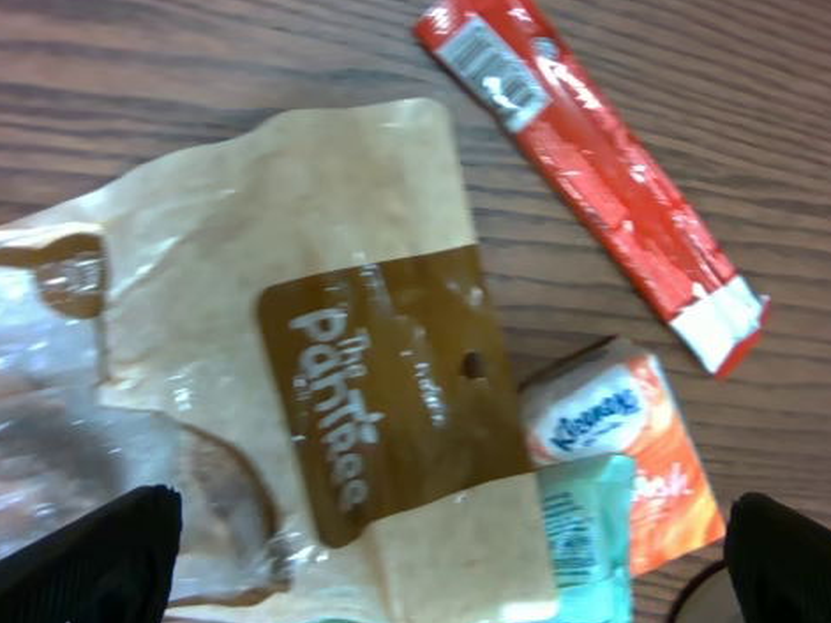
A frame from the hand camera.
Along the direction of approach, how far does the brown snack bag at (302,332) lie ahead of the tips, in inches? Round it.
It's 2 inches.
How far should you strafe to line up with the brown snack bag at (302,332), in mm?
Close to 39 millimetres to the left.
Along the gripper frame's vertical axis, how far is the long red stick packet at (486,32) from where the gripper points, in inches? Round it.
Shift 3 inches up.
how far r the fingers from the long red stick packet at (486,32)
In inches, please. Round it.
Looks like 5 inches.
